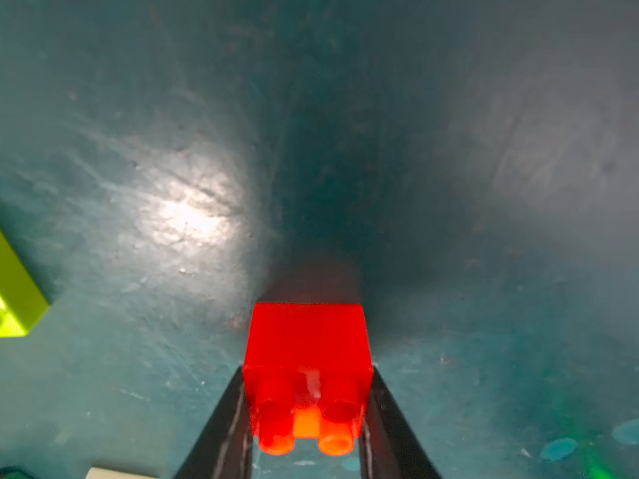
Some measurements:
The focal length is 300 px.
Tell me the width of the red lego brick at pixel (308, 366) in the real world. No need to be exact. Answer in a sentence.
In reality, the red lego brick at pixel (308, 366) is 31 millimetres wide.

